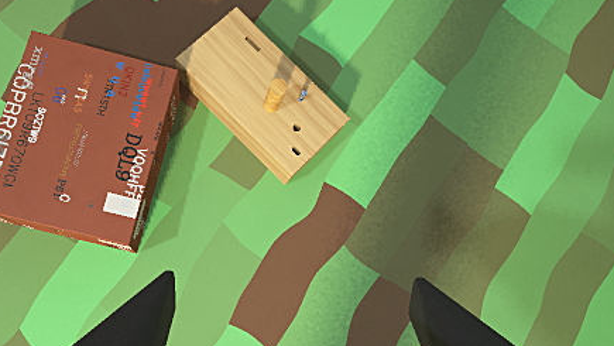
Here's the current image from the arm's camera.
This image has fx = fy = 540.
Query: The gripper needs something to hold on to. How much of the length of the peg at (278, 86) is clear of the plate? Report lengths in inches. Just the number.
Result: 1.6
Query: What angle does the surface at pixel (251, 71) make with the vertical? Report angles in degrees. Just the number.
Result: 90
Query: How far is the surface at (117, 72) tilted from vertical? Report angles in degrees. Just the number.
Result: 90
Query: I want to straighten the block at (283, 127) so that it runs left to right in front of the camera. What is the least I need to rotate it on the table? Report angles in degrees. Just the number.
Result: 44
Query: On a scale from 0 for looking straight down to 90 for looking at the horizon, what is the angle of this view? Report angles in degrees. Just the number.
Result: 19
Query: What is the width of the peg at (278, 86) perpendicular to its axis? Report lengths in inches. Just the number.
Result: 0.6
